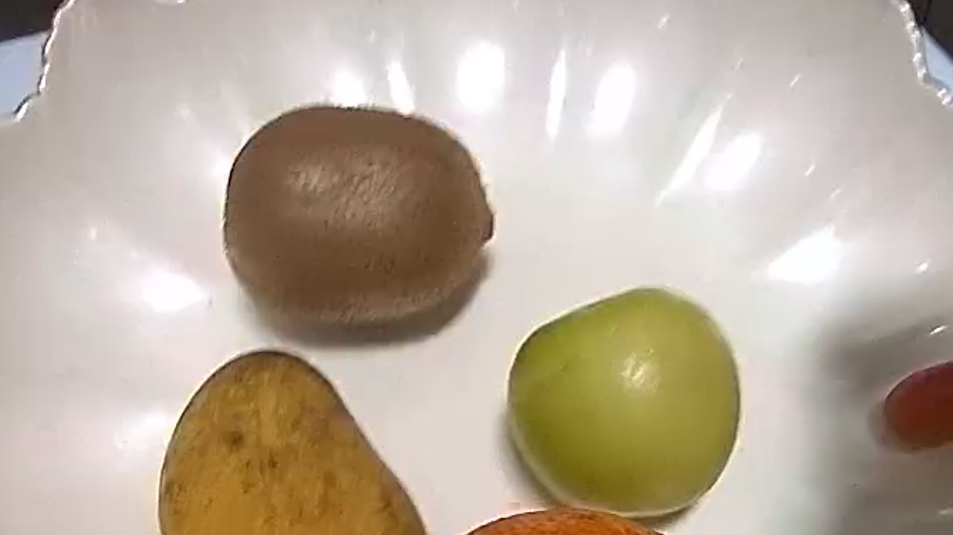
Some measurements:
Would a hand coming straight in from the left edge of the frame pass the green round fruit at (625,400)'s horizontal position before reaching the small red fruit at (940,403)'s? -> Yes.
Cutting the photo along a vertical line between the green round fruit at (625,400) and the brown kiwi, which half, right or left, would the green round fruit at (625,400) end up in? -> Right.
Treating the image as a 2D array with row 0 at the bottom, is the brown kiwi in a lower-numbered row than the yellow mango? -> No.
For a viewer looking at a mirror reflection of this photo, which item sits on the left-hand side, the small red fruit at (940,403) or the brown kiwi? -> The small red fruit.
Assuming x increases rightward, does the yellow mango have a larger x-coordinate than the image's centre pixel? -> No.
